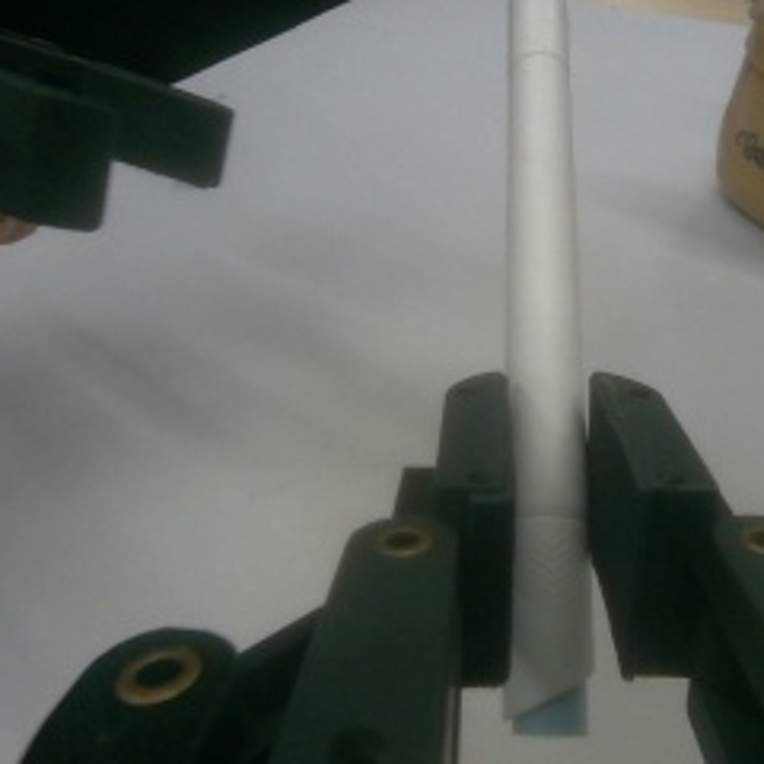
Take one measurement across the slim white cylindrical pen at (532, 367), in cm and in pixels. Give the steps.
Real span: about 1.0 cm
Opposite edges: (506, 367), (579, 367)
Span in pixels = 579 - 506 = 73 px
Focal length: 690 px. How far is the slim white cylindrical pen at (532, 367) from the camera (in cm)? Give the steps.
Distance = focal length * real span / span in pixels = 690 * 1.0 / 73 = 9.5 cm
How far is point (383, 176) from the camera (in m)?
0.338
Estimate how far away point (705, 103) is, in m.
0.354
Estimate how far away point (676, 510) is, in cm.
7.2
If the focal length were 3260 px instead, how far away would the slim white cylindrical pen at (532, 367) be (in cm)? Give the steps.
Distance = focal length * real span / span in pixels = 3260 * 1.0 / 73 = 44.7 cm
